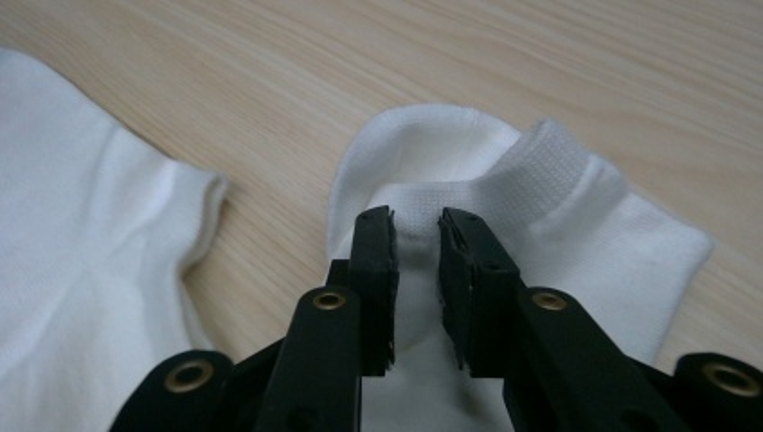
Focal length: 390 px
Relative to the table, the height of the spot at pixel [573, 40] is 0.0 centimetres.
